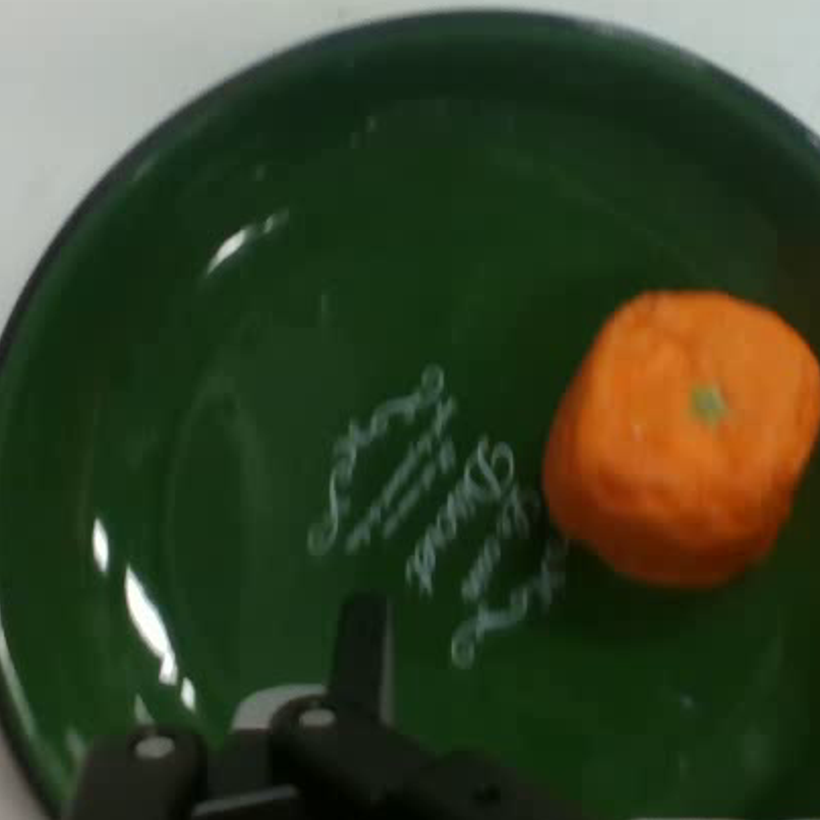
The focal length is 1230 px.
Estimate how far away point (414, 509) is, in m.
0.298
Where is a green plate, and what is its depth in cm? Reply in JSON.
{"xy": [208, 328], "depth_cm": 31.1}
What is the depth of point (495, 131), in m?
0.311
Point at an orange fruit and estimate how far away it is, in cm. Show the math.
Position in the image: (688, 438)
Edge pixels: (629, 576), (736, 299)
Span in the image = sqrt((736 - 629)^2 + (576 - 299)^2) = 297 px
Real span ≈ 6.4 cm
Distance from the camera = focal length * real span / span in the image = 1230 * 6.4 / 297 = 26.5 cm
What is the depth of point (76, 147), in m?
0.339
